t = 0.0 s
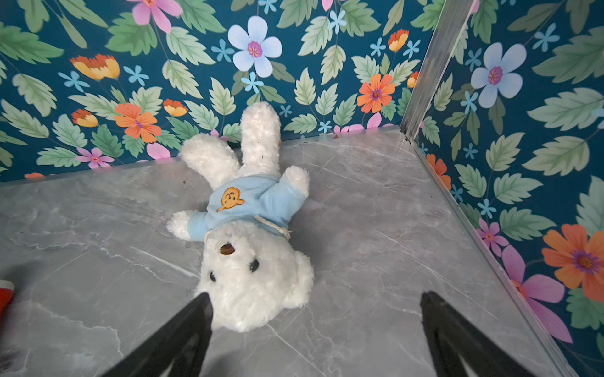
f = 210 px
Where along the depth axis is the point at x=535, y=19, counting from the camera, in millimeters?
The point at x=535, y=19 sits 279 mm from the camera.

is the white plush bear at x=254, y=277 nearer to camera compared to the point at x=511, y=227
Yes

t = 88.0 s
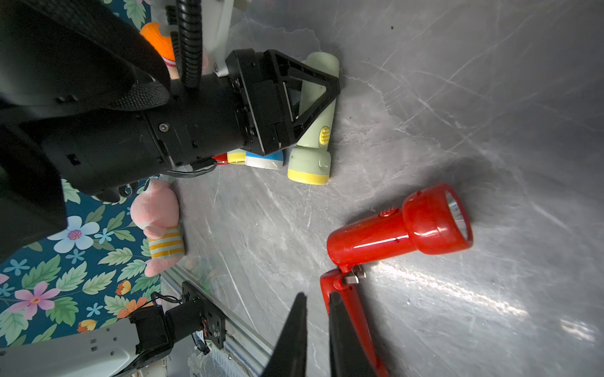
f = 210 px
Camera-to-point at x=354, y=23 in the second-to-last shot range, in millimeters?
The photo places the point at x=354, y=23 in the second-to-last shot at a depth of 352 mm.

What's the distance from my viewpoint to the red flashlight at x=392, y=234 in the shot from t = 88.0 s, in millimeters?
The red flashlight at x=392, y=234 in the shot from t = 88.0 s sits 167 mm from the camera.

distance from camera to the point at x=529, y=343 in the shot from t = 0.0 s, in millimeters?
Seen from the camera, the point at x=529, y=343 in the shot from t = 0.0 s lies at a depth of 271 mm.

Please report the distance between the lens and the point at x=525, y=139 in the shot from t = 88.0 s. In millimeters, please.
The point at x=525, y=139 in the shot from t = 88.0 s appears at a camera distance of 142 mm.

